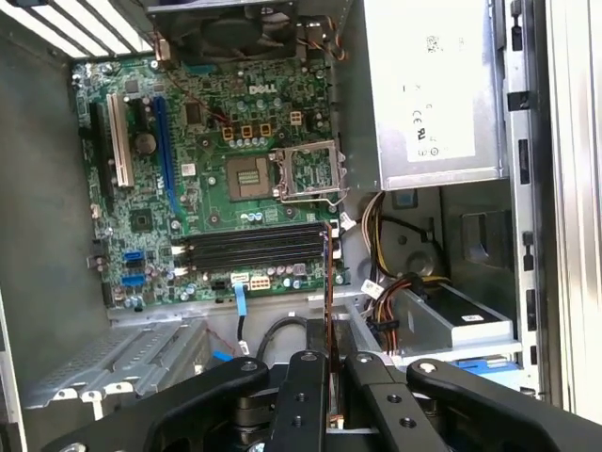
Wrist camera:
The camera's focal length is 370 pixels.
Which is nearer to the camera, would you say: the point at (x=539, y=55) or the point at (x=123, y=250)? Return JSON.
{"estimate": "point at (x=539, y=55)"}
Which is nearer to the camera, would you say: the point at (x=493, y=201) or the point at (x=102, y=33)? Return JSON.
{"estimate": "point at (x=493, y=201)"}
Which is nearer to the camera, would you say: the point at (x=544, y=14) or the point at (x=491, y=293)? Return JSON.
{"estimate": "point at (x=544, y=14)"}
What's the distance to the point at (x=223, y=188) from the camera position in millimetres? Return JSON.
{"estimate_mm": 369}
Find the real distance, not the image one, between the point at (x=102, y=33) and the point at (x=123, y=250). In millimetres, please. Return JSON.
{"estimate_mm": 196}
